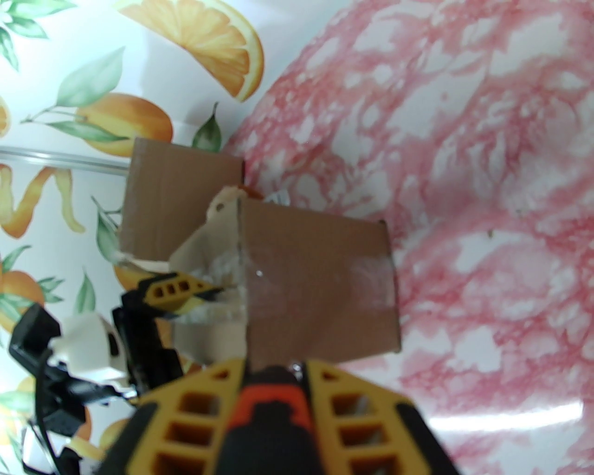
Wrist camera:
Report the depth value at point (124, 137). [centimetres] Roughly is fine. The depth is 72 centimetres.
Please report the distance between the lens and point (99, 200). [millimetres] Approximately 797 millimetres.
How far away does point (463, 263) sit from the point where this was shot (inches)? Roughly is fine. About 9 inches from the camera.
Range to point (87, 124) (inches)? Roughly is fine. About 25 inches from the camera.
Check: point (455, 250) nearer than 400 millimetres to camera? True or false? True
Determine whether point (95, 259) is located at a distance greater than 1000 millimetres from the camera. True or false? False
